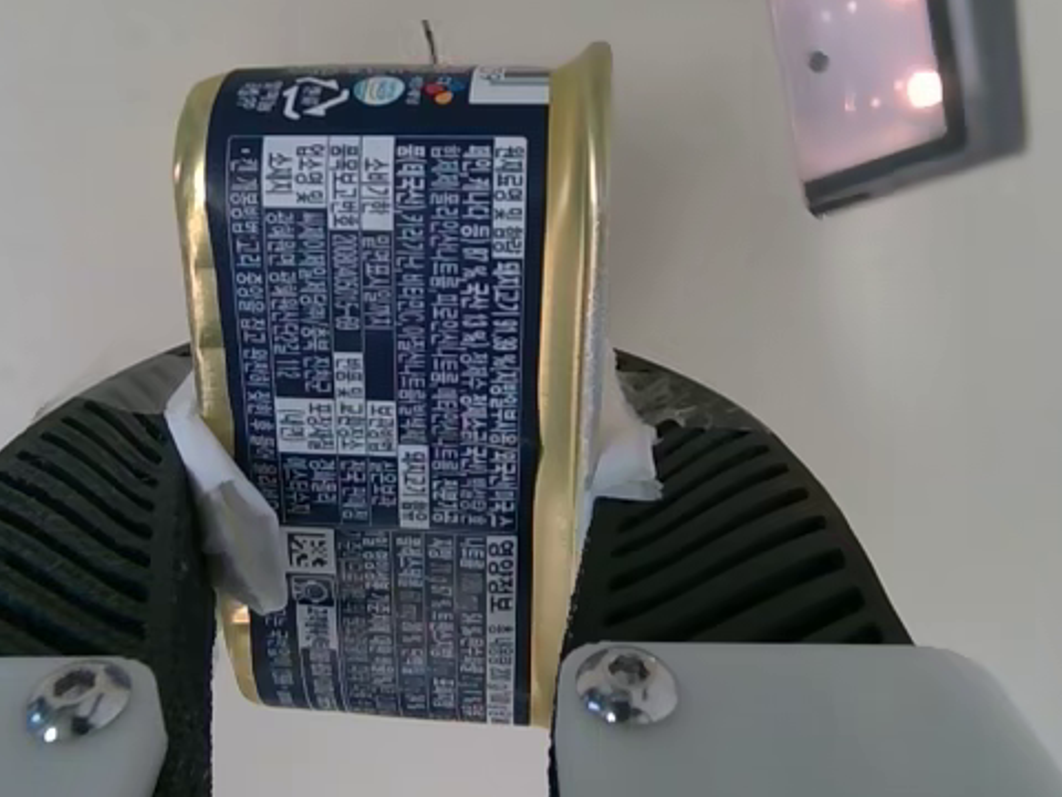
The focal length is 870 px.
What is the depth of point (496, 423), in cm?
9.7
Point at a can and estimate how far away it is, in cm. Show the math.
Position in the image: (381, 574)
Edge pixels: (385, 67), (457, 720)
Apparent span = sqrt((457 - 385)**2 + (720 - 67)**2) = 657 px
True span ~ 7.9 cm
Distance = focal length * true span / apparent span = 870 * 7.9 / 657 = 10.5 cm
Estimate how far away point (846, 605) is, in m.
0.079
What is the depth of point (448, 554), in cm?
10.3
